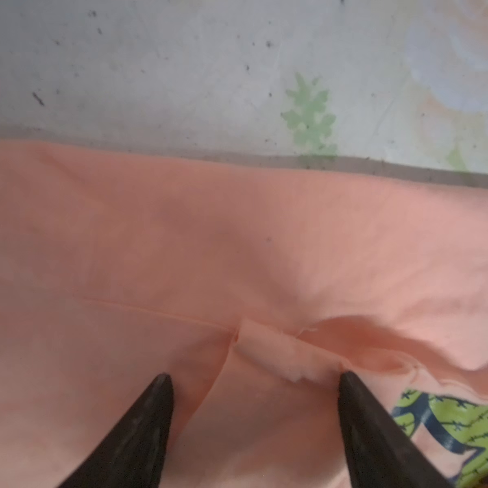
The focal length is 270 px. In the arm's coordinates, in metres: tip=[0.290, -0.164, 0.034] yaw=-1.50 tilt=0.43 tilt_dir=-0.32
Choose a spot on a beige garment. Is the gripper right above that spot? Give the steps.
Beige garment: at (73, 270)
Going straight down, the gripper lands at: (254, 388)
Error right in the picture ≈ -0.061 m
Error up in the picture ≈ 0.040 m
Picture right, in the arm's axes = (cos(yaw), sin(yaw)) = (cos(-1.50), sin(-1.50)) = (0.071, -0.997)
Picture up, in the arm's axes = (-sin(yaw), cos(yaw)) = (0.997, 0.071)
Move = error right × picture right + error up × picture up = -0.061 × (0.071, -0.997) + 0.040 × (0.997, 0.071) = (0.036, 0.064) m
Target = tip + move = (0.290, -0.164) + (0.036, 0.064) = (0.326, -0.100) m
Length of the move = √(0.036² + 0.064²) = 0.073 m
Lined up (within 0.02 m)? 0.073 ≥ 0.02, so no
